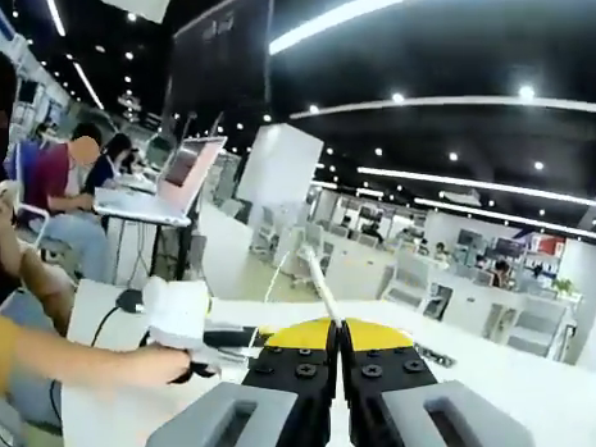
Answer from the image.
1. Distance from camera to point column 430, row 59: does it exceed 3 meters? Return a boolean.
false
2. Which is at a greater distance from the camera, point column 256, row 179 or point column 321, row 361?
point column 256, row 179
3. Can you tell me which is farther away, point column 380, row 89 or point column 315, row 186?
point column 315, row 186
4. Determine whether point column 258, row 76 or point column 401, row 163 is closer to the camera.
point column 258, row 76
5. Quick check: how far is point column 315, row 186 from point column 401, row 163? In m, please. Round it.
1.8
